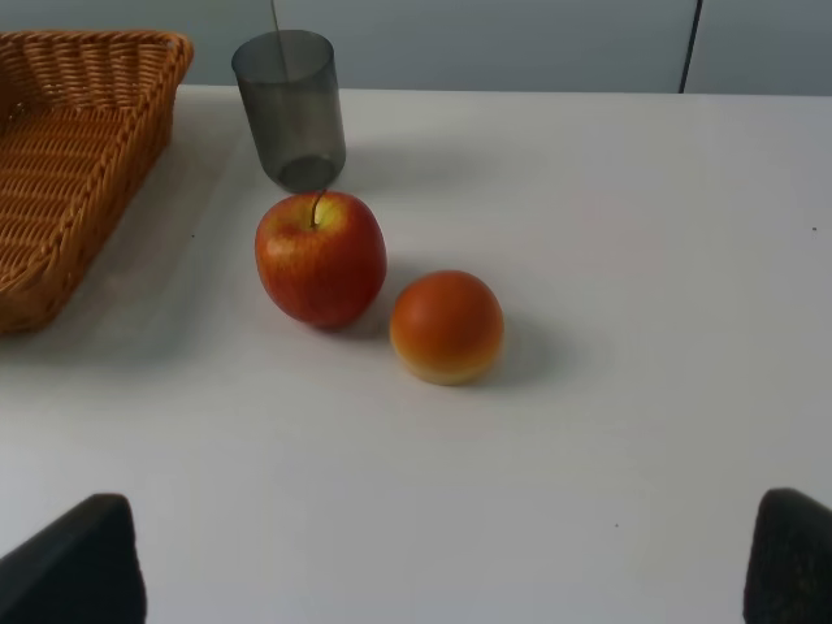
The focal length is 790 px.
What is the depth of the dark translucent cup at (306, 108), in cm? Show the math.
Real size ≈ 6.4 cm
Edge pixels: (247, 116), (340, 105)
Size in the image = √((340 - 247)² + (116 - 105)²) = 94 px
Depth = focal length · real size / size in the image = 790 · 6.4 / 94 = 53.8 cm
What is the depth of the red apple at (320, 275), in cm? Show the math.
Real size ≈ 8.0 cm
Edge pixels: (320, 194), (320, 326)
Size in the image = 326 - 194 = 132 px
Depth = focal length · real size / size in the image = 790 · 8.0 / 132 = 47.9 cm
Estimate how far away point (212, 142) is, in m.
0.627
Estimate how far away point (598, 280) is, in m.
0.513
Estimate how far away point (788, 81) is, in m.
0.707
